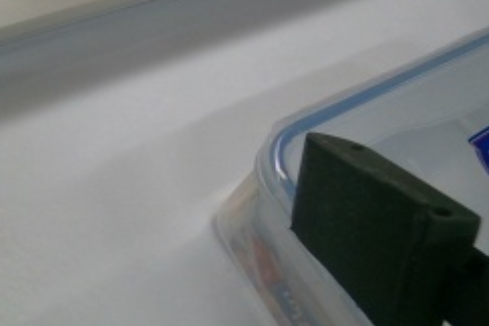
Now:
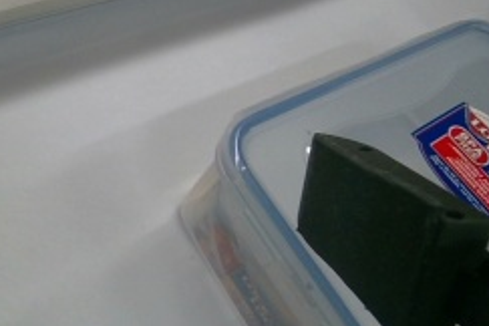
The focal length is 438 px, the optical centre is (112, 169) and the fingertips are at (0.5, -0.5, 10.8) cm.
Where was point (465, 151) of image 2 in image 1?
out of view
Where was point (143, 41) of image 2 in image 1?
[174, 44]
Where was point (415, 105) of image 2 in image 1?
[471, 109]
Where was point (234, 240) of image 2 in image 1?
[275, 254]
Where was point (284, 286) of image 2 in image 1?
[333, 306]
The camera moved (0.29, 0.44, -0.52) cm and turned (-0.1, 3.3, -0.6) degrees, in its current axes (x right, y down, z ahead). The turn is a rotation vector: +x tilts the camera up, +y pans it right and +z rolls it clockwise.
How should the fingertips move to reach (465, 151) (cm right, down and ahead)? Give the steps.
Match in image 1: out of view, so can't triangulate
Depth ≈ 17.2 cm
Right of the camera = (x - centre x) · depth / focal length = (465 - 112) · 17.2 / 438 = 13.9 cm
Down from the camera = (y - centre y) · depth / focal length = (151 - 169) · 17.2 / 438 = -0.7 cm
From the fingertips = (right, down, depth) - fingertips = (13.9, -0.7, 17.2) - (0.5, -0.5, 10.8) = (13.4, -0.2, 6.4) cm
Would closing now pinch that exact spot? no
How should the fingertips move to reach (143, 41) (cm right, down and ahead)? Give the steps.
Match in image 1: (174, 44)
Lens distortion: small
With the camera's turn undone = (174, 44) rotated by (0.1, -3.3, 0.6) degrees = (150, 45)
Disparity in x = 150 - 143 = 7 px, too small to triangulate
Depth ≈ 26.3 cm
Right of the camera = (x - centre x) · depth / focal length = (143 - 112) · 26.3 / 438 = 1.9 cm
Down from the camera = (y - centre y) · depth / focal length = (41 - 169) · 26.3 / 438 = -7.7 cm
From the fingertips = (right, down, depth) - fingertips = (1.9, -7.7, 26.3) - (0.5, -0.5, 10.8) = (1.4, -7.2, 15.5) cm
Would closing now pinch that exact spot? no
